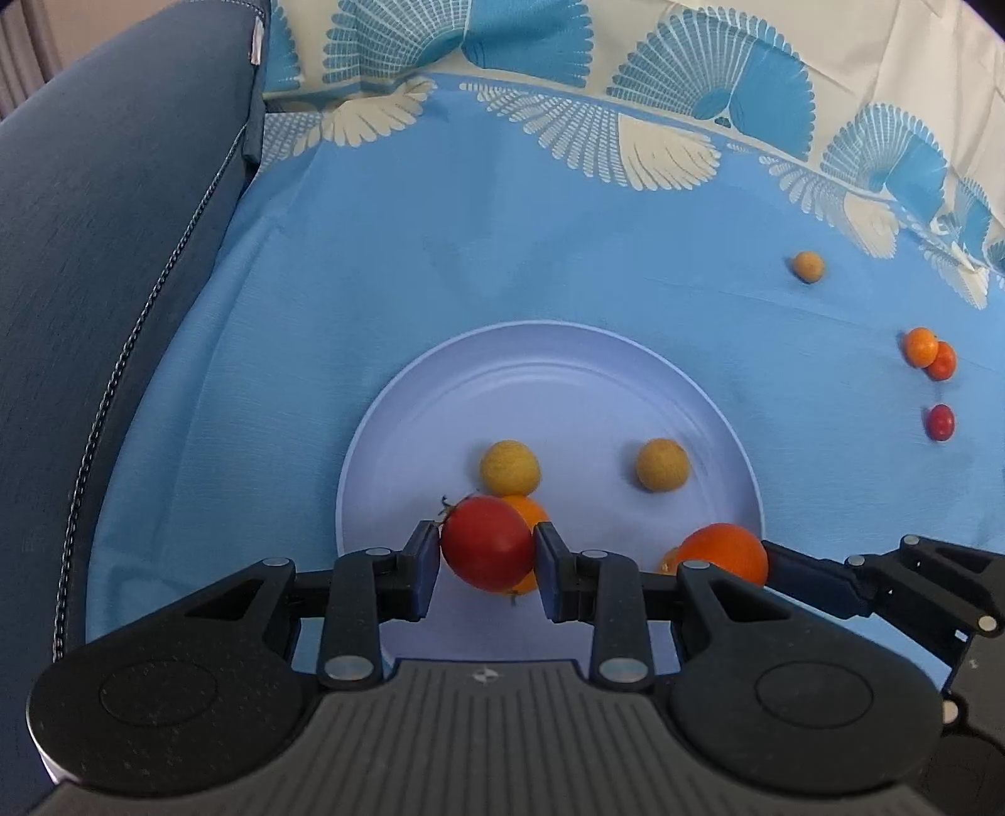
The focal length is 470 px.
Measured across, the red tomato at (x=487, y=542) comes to 0.027 metres.
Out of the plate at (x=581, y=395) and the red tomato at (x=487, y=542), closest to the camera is the red tomato.
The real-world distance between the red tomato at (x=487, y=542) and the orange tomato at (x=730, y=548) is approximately 0.091 metres.
